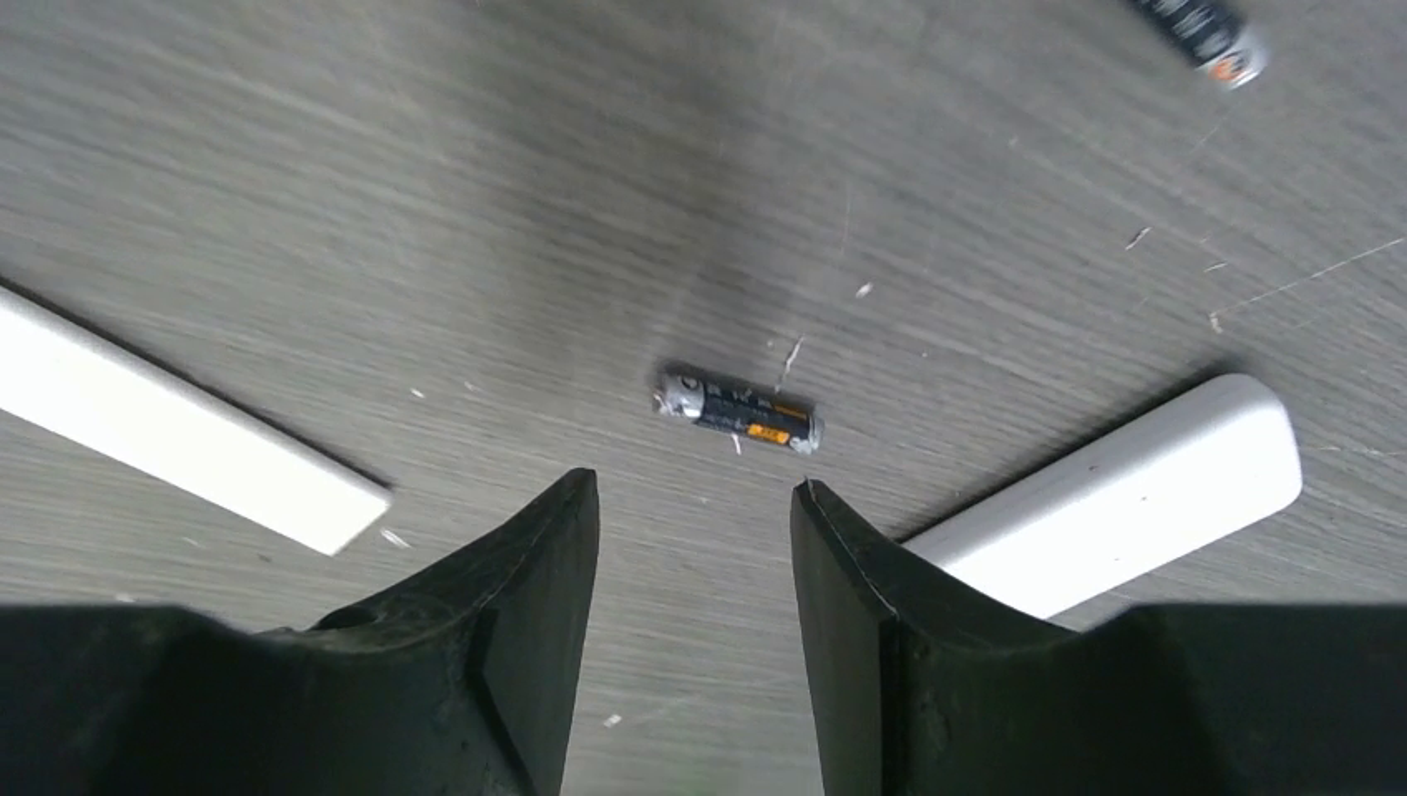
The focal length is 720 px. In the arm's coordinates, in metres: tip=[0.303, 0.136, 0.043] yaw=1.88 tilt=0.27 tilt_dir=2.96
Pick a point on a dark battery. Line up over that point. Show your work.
Dark battery: at (730, 407)
Spot straight below the gripper: (682, 417)
Offset right in the picture: about 0.012 m
Offset up in the picture: about 0.000 m
Picture right, in the arm's axes = (cos(yaw), sin(yaw)) = (cos(1.88), sin(1.88)) = (-0.304, 0.953)
Picture up, in the arm's axes = (-sin(yaw), cos(yaw)) = (-0.953, -0.304)
Move = offset right * picture right + offset up * picture up = 0.012 * (-0.304, 0.953) + 0.000 * (-0.953, -0.304) = (-0.004, 0.011) m
New position = tip + move = (0.303, 0.136) + (-0.004, 0.011) = (0.299, 0.147) m
Distance to move = sqrt((-0.004)^2 + 0.011^2) = 0.012 m
Lined up before the move (within 0.02 m)? 0.012 < 0.02, so yes
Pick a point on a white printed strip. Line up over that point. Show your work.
White printed strip: at (80, 388)
Spot straight below the gripper: (682, 417)
Offset right in the picture: about -0.127 m
Offset up in the picture: about 0.013 m
Picture right, in the arm's axes = (cos(yaw), sin(yaw)) = (cos(1.88), sin(1.88)) = (-0.304, 0.953)
Picture up, in the arm's axes = (-sin(yaw), cos(yaw)) = (-0.953, -0.304)
Move = offset right * picture right + offset up * picture up = -0.127 * (-0.304, 0.953) + 0.013 * (-0.953, -0.304) = (0.026, -0.125) m
New position = tip + move = (0.303, 0.136) + (0.026, -0.125) = (0.329, 0.011) m
Distance to move = sqrt(0.026^2 + (-0.125)^2) = 0.128 m
Lined up before the move (within 0.02 m)? 0.128 >= 0.02, so no
